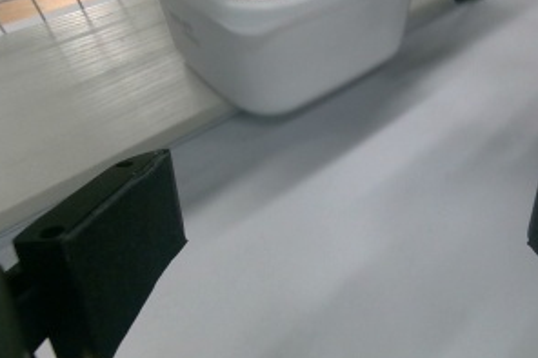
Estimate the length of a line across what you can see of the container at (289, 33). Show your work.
Real size: about 13.0 cm
Edges: (171, 37), (400, 37)
Size in the image = 400 - 171 = 229 px
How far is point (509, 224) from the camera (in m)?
0.186
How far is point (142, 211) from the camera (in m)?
0.078
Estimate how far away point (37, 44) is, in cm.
24.9
